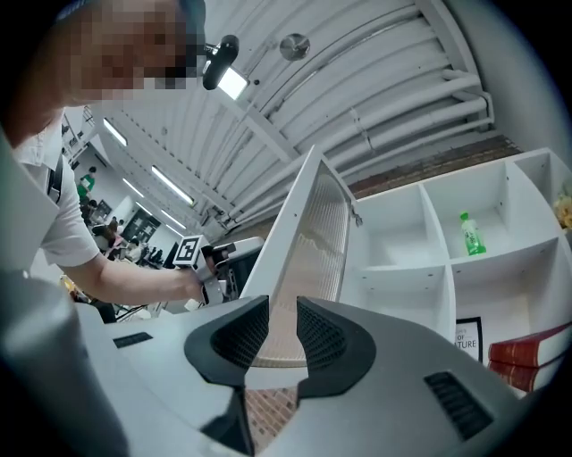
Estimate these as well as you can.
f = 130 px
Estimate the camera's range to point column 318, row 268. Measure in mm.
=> 293 millimetres
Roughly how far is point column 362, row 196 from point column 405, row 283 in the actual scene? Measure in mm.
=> 807 millimetres
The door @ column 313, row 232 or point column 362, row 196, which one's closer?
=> the door @ column 313, row 232
